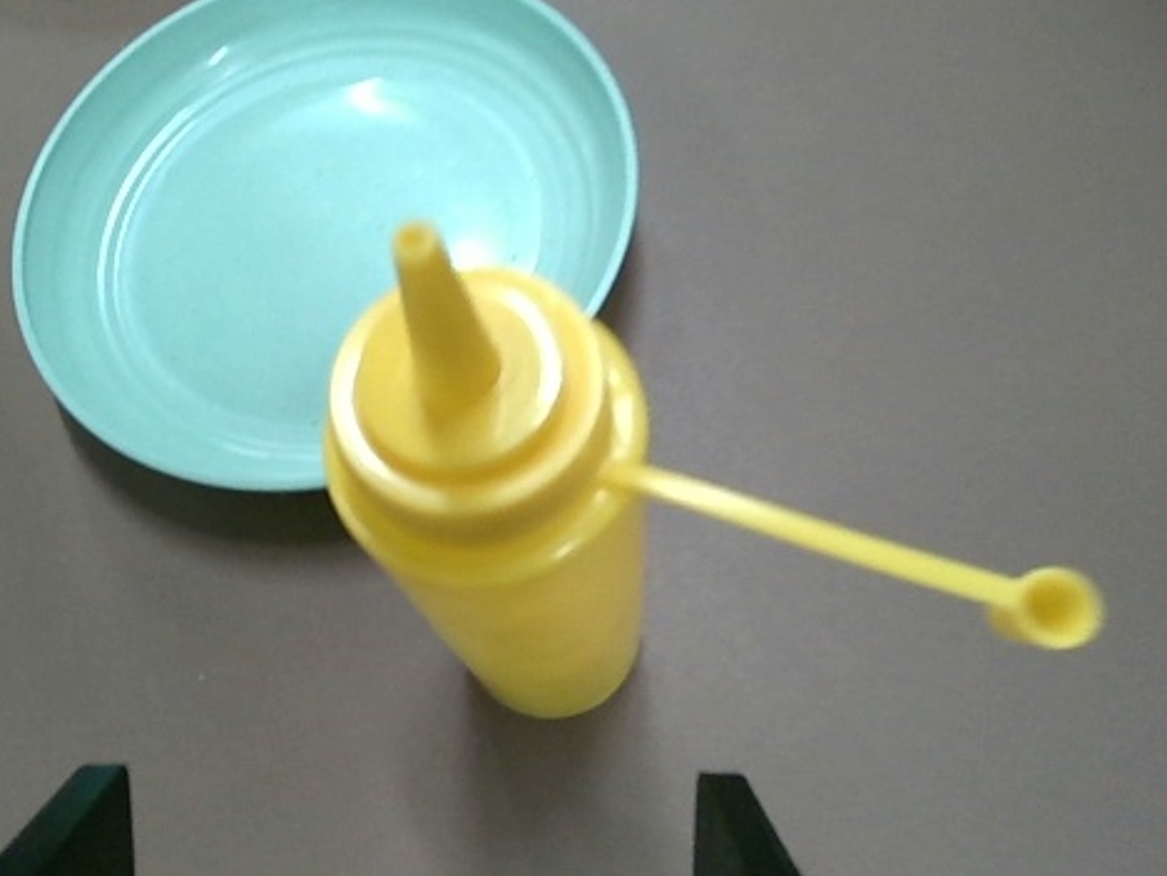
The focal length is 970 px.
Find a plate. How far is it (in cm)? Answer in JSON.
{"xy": [222, 190], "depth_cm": 33.0}
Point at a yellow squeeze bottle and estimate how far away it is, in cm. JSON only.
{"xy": [488, 404], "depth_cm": 12.5}
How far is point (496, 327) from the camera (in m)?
0.129
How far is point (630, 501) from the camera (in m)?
0.137
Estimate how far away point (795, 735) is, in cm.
24.4
